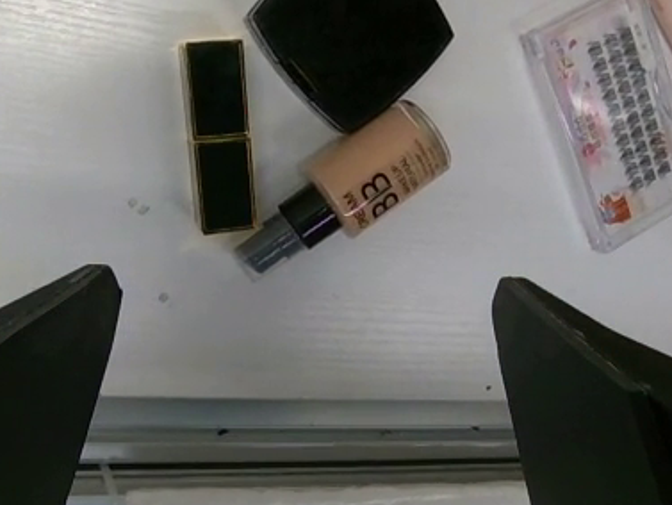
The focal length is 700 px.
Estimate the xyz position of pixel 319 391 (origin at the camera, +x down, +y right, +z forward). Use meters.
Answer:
(0.064, -0.007, 0.329)

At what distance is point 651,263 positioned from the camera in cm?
37.0

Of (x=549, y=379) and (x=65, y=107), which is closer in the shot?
(x=549, y=379)

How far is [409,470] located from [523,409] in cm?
24.0

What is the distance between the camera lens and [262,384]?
320 mm

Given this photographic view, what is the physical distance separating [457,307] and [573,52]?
0.132 metres

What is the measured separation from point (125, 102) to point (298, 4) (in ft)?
0.254

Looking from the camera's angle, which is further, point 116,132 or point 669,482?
point 116,132

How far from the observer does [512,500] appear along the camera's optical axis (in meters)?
0.372

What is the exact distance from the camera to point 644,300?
375 mm

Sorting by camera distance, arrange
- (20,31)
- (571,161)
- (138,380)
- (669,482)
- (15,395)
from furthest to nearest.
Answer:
(571,161)
(138,380)
(20,31)
(15,395)
(669,482)

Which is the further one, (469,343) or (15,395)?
(469,343)

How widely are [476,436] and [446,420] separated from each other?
0.071 ft

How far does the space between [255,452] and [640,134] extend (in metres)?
0.243

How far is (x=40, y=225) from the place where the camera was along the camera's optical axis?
27.3 centimetres

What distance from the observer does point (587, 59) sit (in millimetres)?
327

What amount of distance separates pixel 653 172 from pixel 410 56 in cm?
15.6

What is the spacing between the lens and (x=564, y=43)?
321mm

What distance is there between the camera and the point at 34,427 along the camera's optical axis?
4.43 inches

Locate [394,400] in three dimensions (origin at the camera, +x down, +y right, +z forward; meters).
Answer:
(0.071, 0.028, 0.345)

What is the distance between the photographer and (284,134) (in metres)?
0.292

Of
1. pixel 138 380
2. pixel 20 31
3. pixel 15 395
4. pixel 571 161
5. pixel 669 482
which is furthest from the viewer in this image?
pixel 571 161

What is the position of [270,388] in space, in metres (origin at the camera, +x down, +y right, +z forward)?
(0.061, -0.030, 0.321)
